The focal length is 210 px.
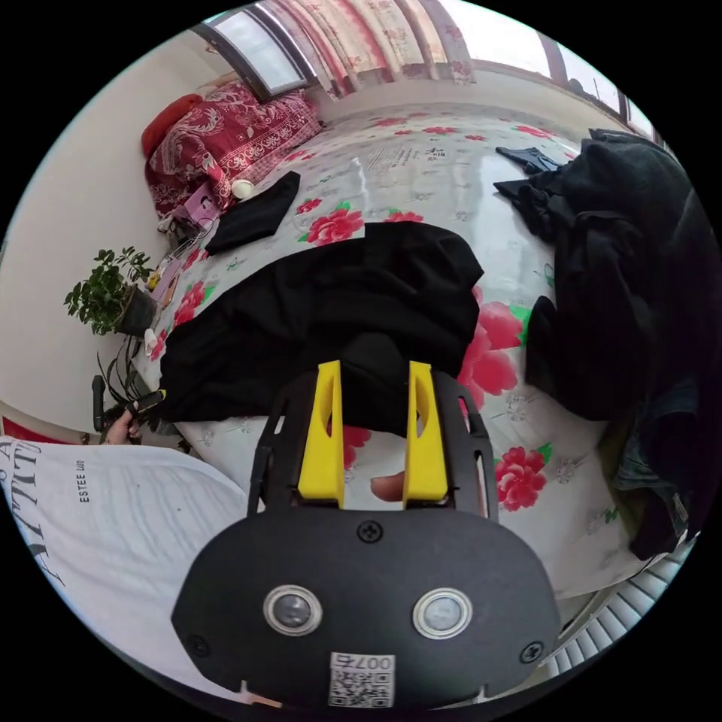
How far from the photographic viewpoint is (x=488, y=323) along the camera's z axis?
313 millimetres

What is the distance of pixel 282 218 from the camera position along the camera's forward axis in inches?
23.75

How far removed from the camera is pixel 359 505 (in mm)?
272

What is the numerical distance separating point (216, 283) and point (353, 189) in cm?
56.9

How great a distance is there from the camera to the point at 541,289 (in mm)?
295

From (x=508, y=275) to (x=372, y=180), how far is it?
561mm

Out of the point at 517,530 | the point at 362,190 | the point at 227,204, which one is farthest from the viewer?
the point at 227,204

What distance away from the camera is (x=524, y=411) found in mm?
259

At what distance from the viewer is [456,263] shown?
287 mm

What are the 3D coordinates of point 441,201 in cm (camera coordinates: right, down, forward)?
(20.2, -43.5, 42.4)

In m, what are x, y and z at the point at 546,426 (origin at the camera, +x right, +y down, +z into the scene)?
(0.274, 0.084, 0.240)

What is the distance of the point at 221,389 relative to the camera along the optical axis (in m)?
0.386

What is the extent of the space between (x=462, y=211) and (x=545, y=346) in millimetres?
386

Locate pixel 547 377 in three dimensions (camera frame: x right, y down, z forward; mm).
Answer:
(277, 11, 248)

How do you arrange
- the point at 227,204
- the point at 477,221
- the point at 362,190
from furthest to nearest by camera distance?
the point at 227,204 > the point at 362,190 > the point at 477,221

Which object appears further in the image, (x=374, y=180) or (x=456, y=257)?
(x=374, y=180)

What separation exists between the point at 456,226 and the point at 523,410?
41.0 cm

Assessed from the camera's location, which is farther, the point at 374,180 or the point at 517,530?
the point at 374,180

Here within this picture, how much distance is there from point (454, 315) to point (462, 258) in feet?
0.363

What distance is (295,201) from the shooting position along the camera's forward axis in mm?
631

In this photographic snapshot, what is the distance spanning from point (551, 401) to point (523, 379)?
0.060 m

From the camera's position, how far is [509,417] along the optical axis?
264 millimetres

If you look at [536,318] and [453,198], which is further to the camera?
[453,198]
